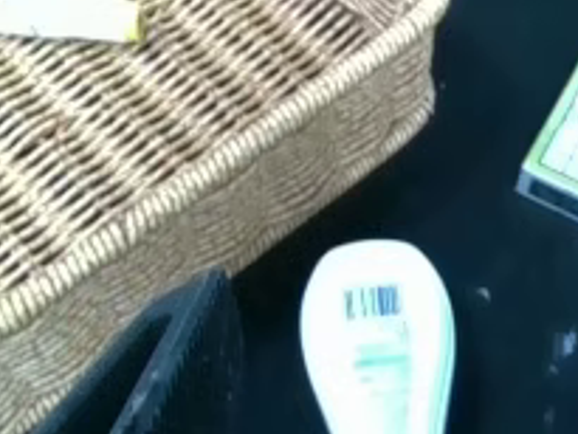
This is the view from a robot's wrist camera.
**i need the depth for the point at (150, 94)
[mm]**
Approximately 363 mm

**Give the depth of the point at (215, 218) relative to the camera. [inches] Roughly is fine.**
Approximately 12 in

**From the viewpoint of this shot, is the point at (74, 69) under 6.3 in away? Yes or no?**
No

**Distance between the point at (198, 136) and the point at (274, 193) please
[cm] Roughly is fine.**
Approximately 6 cm

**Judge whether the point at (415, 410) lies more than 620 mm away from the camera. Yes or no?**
No

